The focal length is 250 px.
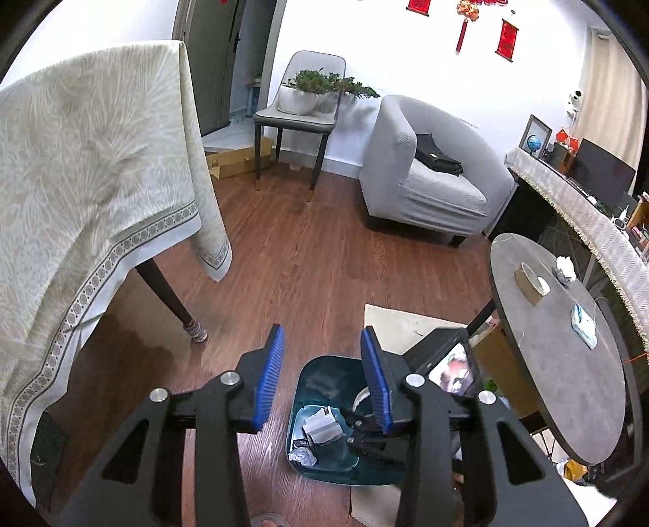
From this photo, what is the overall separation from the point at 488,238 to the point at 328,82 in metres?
1.455

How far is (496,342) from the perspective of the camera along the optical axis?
13.16 inches

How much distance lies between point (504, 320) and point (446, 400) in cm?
23.5

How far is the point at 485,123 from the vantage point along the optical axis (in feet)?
3.905

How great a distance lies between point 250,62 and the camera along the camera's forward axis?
2.113m

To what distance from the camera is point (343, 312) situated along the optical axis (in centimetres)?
83.9

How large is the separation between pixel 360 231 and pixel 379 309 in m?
0.462

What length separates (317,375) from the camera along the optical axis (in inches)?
18.04

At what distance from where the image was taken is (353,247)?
3.596 feet

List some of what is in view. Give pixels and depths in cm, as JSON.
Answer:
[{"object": "bin", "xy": [312, 375], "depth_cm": 45.3}]

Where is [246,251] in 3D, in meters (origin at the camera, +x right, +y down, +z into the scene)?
(-0.304, -0.068, 0.955)

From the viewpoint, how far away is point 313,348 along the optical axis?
2.371 feet

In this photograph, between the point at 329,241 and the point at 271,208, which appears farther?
the point at 271,208

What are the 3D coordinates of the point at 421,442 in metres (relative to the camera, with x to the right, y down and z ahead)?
(0.025, 0.044, 0.049)

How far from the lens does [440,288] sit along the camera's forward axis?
3.342 feet

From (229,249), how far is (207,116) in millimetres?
2203

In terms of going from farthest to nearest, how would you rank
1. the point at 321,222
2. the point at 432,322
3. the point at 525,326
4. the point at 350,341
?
the point at 321,222
the point at 432,322
the point at 350,341
the point at 525,326

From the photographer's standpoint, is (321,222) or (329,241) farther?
(321,222)
